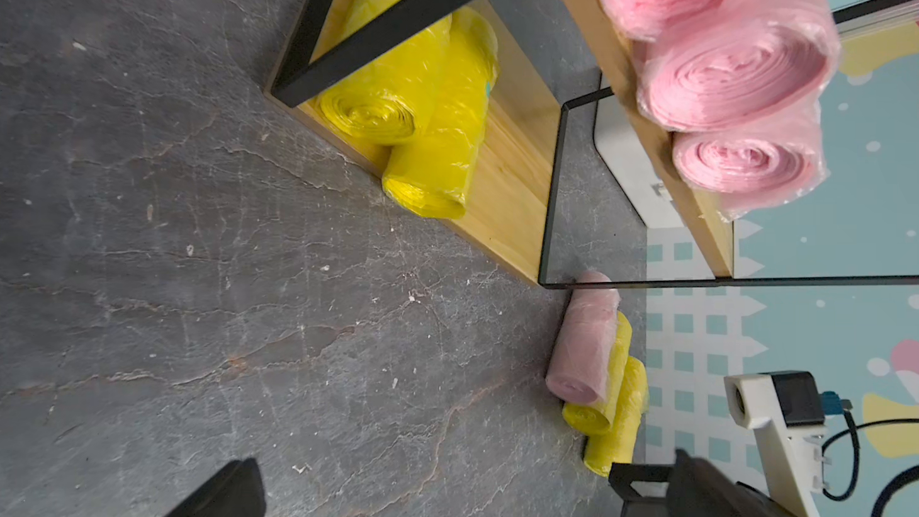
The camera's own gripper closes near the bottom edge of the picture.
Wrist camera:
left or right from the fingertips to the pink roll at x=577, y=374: Right
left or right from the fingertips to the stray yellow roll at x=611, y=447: Right
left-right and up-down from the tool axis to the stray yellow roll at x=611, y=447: 0.165 m to the right, 0.297 m down
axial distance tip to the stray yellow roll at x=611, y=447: 0.254 m
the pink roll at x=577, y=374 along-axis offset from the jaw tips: 0.248 m
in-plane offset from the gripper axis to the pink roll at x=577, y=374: 0.114 m to the right, 0.195 m down
